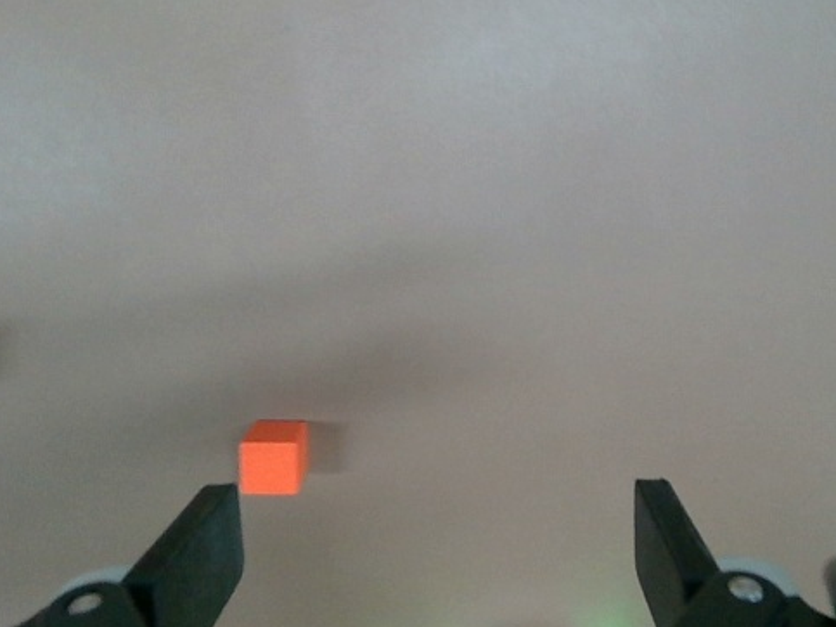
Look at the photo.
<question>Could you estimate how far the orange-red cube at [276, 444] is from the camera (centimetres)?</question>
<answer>59.1 cm</answer>
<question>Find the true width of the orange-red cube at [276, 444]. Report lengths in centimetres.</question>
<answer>5.9 cm</answer>
